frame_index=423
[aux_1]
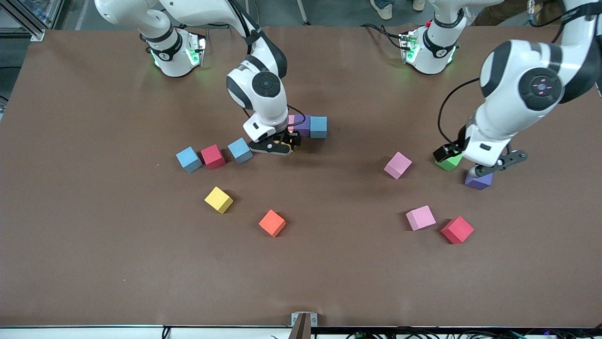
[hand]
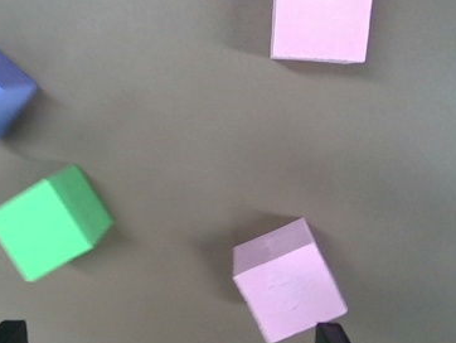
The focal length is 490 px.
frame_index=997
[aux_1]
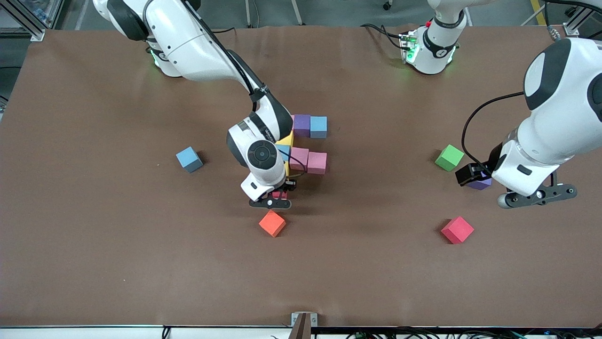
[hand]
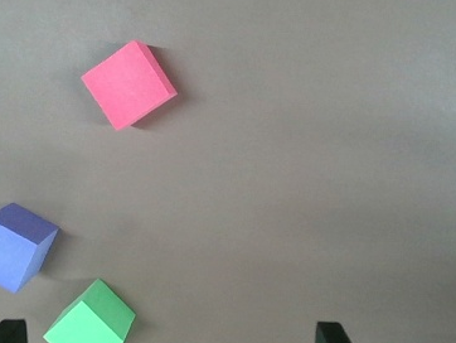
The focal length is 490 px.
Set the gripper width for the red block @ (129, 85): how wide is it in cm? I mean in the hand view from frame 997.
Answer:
6.6 centimetres
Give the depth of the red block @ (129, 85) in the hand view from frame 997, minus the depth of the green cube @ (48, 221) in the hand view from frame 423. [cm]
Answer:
9.1 centimetres
